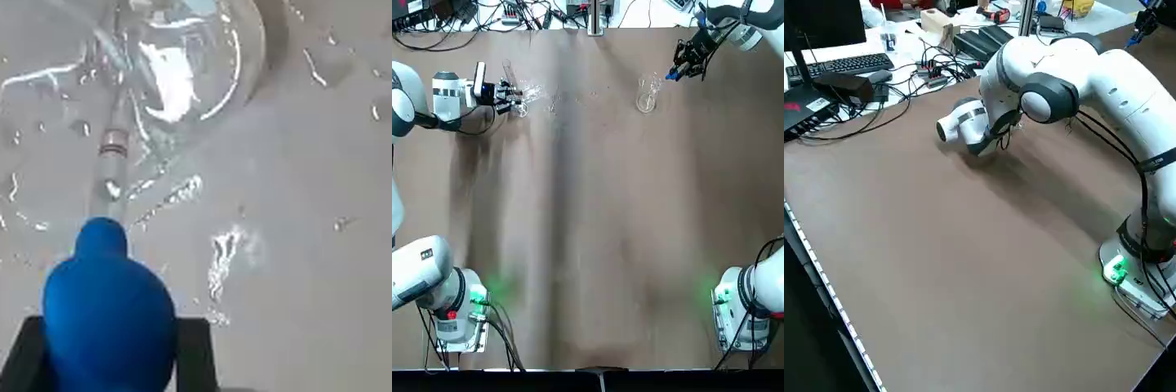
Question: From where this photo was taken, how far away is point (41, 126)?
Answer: Approx. 0.410 m.

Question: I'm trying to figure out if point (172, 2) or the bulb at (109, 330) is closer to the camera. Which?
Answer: The bulb at (109, 330).

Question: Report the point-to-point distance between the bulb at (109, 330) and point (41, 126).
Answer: Approx. 0.289 m.

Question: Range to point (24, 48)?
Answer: Approx. 0.393 m.

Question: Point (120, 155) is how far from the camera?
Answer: Approx. 0.392 m.

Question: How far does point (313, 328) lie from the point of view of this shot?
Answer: Approx. 0.380 m.

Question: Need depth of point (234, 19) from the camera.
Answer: Approx. 0.329 m.

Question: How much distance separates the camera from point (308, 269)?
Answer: Approx. 0.367 m.

